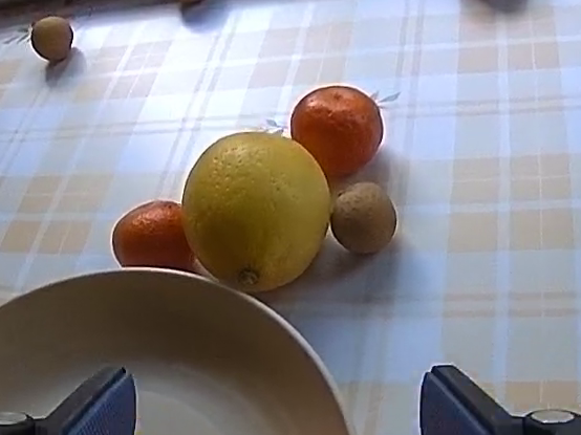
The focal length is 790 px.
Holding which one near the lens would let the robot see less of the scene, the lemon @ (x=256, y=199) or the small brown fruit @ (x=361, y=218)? The lemon
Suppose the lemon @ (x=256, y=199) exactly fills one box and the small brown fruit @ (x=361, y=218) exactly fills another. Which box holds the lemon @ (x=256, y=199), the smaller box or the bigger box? The bigger box
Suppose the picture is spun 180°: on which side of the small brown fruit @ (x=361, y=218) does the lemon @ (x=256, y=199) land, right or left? Right
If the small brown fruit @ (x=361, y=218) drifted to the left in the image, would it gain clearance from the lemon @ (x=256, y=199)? No
